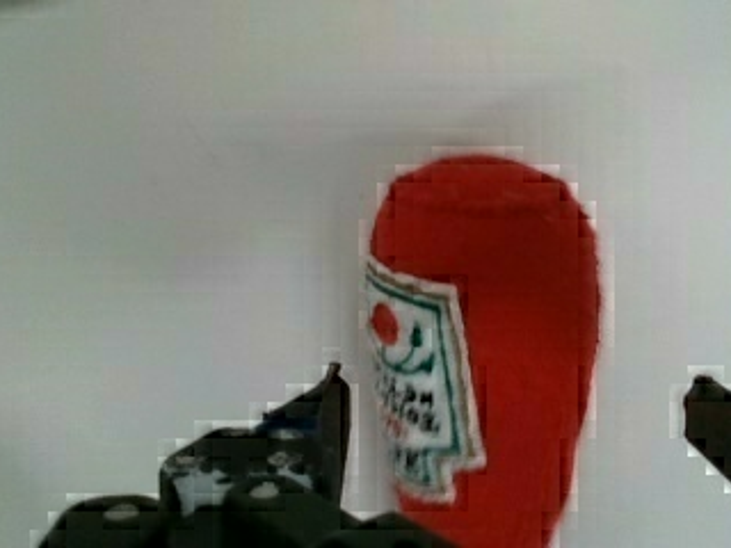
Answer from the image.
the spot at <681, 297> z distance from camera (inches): 8
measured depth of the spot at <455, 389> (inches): 7
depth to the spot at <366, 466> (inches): 8
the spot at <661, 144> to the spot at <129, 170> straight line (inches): 6
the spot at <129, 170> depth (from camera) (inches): 8
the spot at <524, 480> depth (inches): 8
